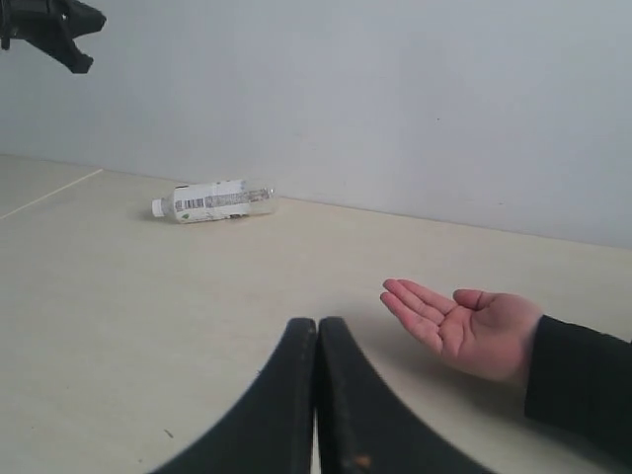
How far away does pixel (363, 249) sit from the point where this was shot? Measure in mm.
719 millimeters.
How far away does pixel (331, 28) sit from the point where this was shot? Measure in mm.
705 millimeters.
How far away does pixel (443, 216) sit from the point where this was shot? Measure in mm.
771 millimeters.
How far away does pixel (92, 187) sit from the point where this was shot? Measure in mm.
1031 millimeters.
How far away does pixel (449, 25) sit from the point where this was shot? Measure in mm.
630 millimeters.
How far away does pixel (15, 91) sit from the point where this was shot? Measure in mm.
1136 millimeters.
